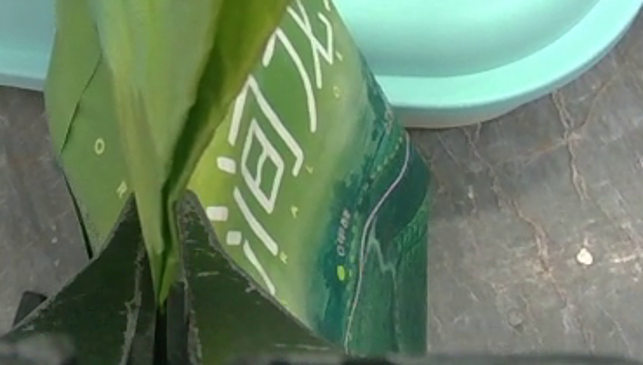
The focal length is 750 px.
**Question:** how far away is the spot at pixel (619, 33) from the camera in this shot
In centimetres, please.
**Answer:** approx. 29.6 centimetres

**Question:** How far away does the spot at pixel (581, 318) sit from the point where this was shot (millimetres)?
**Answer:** approx. 359 millimetres

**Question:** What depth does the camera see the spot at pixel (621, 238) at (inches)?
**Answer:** approx. 14.4 inches

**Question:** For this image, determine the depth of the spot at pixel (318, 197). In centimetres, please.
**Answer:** approx. 21.4 centimetres

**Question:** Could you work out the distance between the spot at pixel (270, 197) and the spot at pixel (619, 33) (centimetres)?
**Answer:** approx. 17.2 centimetres

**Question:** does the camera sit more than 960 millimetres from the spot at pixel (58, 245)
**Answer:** no

